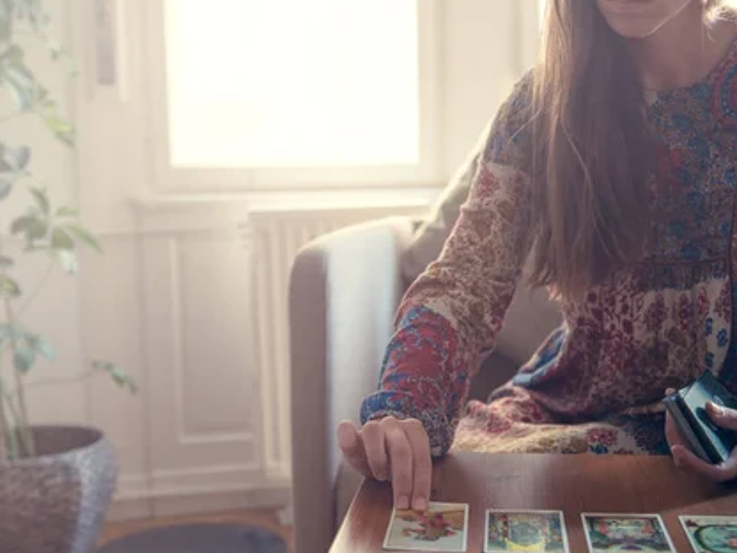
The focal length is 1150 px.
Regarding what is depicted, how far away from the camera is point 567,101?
136 centimetres

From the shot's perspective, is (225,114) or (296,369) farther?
(225,114)

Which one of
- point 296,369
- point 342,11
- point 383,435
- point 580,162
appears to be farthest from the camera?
point 342,11

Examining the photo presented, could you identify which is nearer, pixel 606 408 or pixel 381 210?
pixel 606 408

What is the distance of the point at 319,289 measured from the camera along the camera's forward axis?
1.60 metres

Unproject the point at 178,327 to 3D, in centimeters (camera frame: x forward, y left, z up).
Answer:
(294, 49, -13)

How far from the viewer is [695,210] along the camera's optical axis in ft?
4.47

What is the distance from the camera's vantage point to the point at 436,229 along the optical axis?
196 cm

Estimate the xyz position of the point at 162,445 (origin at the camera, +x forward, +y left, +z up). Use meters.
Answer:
(2.98, 0.54, -0.44)

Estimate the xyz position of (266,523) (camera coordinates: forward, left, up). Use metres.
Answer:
(2.88, 0.26, -0.62)

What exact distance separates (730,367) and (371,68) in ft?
5.86

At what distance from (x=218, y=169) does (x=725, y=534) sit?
2.24 metres

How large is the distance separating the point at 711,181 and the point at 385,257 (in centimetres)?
67

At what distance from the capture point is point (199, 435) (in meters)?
2.99

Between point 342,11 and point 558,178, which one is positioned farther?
point 342,11

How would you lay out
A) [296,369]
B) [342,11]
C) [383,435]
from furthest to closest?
[342,11]
[296,369]
[383,435]

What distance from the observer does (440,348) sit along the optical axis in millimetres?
1204

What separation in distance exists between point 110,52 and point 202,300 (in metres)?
0.66

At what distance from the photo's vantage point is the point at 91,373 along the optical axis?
2.91 metres

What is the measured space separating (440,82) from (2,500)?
147cm

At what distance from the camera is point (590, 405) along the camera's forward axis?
4.65 ft

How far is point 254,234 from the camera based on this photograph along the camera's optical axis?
272 cm

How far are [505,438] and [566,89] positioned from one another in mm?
420
